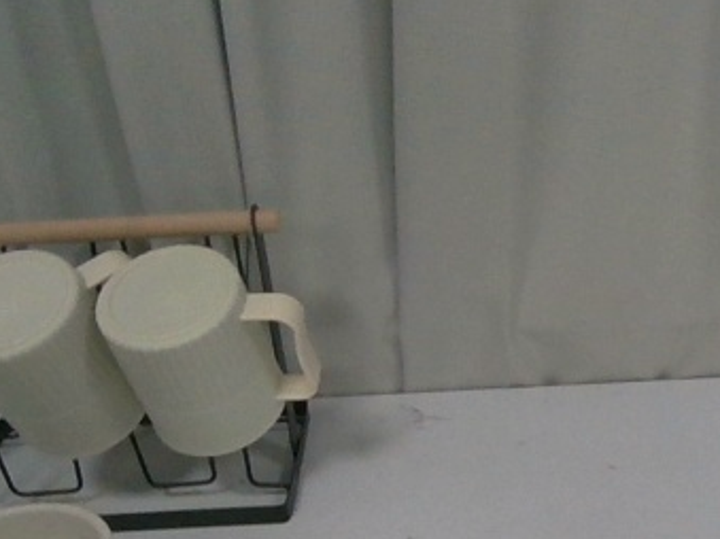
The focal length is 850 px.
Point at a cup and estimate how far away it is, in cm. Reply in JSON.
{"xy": [181, 323], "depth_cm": 42.2}
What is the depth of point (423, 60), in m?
0.490
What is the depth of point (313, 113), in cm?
50.9
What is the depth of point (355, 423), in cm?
62.2
